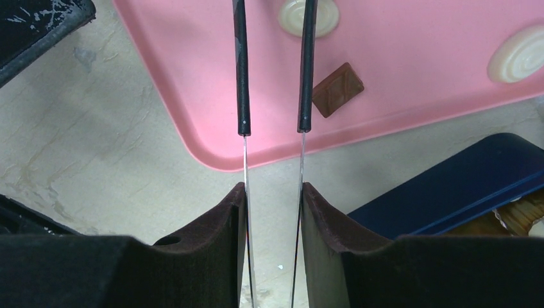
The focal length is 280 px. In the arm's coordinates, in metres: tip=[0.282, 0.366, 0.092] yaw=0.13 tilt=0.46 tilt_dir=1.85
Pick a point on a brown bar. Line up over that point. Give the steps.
Brown bar: at (339, 88)
Spot straight below the gripper: (282, 136)
Error right in the picture ≈ 0.038 m
Error up in the picture ≈ 0.040 m
Picture right, in the arm's axes = (cos(yaw), sin(yaw)) = (cos(0.13), sin(0.13)) = (0.992, 0.130)
Picture up, in the arm's axes = (-sin(yaw), cos(yaw)) = (-0.130, 0.992)
Move = error right · picture right + error up · picture up = 0.038 · (0.992, 0.130) + 0.040 · (-0.130, 0.992) = (0.032, 0.045) m
Goal = tip + move = (0.282, 0.366) + (0.032, 0.045) = (0.314, 0.411) m
Length of the move = √(0.032² + 0.045²) = 0.055 m
Lined up to begin with (within 0.02 m)? 0.055 ≥ 0.02, so no
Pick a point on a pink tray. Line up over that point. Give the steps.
Pink tray: at (418, 45)
Spot straight below the gripper: (282, 136)
Error right in the picture ≈ 0.089 m
Error up in the picture ≈ 0.067 m
Picture right, in the arm's axes = (cos(yaw), sin(yaw)) = (cos(0.13), sin(0.13)) = (0.992, 0.130)
Picture up, in the arm's axes = (-sin(yaw), cos(yaw)) = (-0.130, 0.992)
Move = error right · picture right + error up · picture up = 0.089 · (0.992, 0.130) + 0.067 · (-0.130, 0.992) = (0.080, 0.078) m
Goal = tip + move = (0.282, 0.366) + (0.080, 0.078) = (0.362, 0.444) m
Length of the move = √(0.080² + 0.078²) = 0.112 m
Lined up to begin with (within 0.02 m)? 0.112 ≥ 0.02, so no
